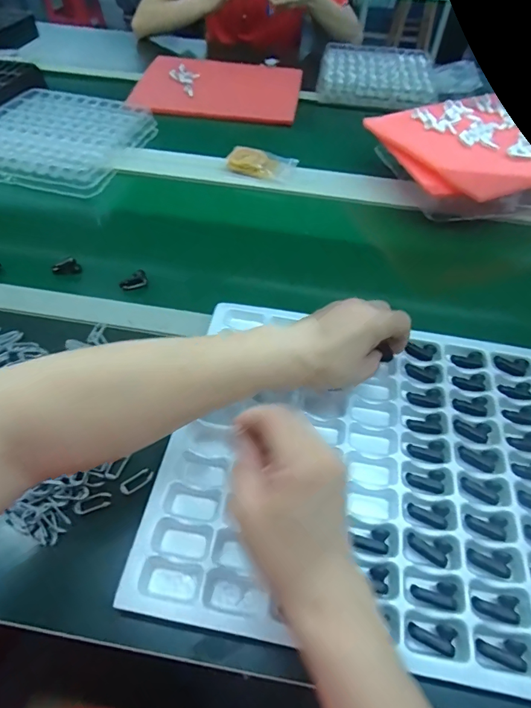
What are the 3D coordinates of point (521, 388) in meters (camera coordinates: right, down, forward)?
(0.275, 0.037, 0.458)

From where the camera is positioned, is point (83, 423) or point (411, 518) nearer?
point (83, 423)

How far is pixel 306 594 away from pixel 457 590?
16.2 cm

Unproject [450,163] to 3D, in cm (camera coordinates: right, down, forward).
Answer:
(27.0, -27.8, 62.1)

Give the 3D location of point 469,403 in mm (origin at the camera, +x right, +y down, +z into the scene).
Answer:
(214, 51, 446)

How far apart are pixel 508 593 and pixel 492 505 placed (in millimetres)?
70

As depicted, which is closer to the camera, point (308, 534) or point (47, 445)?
point (308, 534)

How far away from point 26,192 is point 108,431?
582 millimetres

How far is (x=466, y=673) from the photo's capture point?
0.305 metres

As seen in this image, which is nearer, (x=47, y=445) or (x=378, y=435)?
(x=47, y=445)

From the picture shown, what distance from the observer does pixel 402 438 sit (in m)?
0.420

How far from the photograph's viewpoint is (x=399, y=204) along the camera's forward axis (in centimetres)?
69.4

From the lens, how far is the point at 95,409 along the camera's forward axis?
0.300m

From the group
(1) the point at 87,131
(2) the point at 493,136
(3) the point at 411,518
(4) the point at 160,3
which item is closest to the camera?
(3) the point at 411,518

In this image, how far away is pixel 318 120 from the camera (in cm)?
88.2

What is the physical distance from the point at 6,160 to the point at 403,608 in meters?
0.803

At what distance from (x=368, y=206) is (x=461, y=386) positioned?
38.2cm

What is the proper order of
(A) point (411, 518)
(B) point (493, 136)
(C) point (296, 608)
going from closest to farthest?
1. (C) point (296, 608)
2. (A) point (411, 518)
3. (B) point (493, 136)

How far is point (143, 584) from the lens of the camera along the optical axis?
33.6 centimetres

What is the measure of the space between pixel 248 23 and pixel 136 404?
4.067 feet

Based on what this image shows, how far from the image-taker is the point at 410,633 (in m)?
0.322

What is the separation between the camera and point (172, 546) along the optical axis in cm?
35.9

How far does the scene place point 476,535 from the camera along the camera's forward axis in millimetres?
370
